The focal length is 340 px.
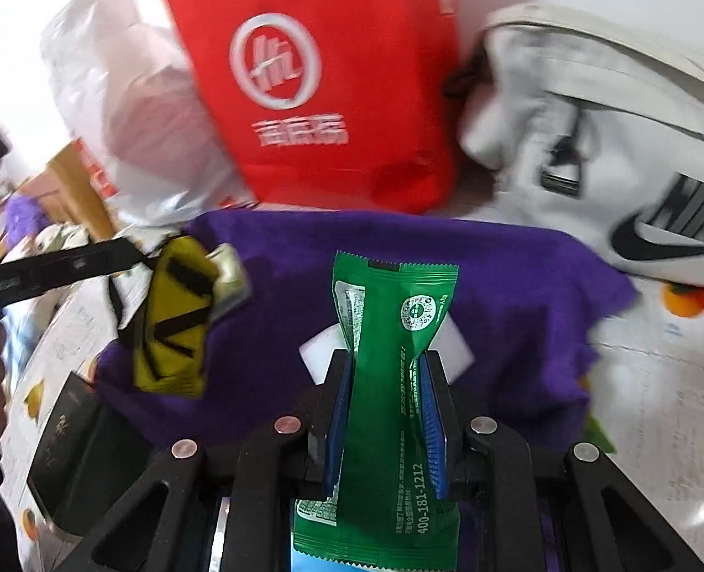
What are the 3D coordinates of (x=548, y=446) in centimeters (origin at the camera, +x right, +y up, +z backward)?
(9.2, -7.8, -12.9)

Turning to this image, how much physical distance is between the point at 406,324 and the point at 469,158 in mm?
240

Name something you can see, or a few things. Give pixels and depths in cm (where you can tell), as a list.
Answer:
- towel (517, 285): 20.6 cm
- green sachet (395, 340): 12.4 cm
- dark booklet (80, 445)

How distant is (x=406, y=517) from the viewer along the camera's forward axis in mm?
88

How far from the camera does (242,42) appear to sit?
0.21 meters

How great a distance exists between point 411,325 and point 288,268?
0.578ft

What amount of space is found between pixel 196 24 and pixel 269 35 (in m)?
0.09

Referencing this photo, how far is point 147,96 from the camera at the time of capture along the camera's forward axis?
27.7 cm

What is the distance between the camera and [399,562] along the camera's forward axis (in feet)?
0.26

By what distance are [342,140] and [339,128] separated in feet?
0.04

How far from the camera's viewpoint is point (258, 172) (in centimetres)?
33.7

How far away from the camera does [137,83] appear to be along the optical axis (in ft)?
0.86

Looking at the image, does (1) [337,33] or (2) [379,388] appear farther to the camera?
(1) [337,33]

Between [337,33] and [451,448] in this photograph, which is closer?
[451,448]

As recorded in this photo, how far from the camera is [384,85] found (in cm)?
20.1

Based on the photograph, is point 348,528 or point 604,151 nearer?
point 348,528

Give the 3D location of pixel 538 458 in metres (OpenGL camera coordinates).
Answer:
(0.044, -0.043, -0.067)

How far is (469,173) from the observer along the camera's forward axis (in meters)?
0.31
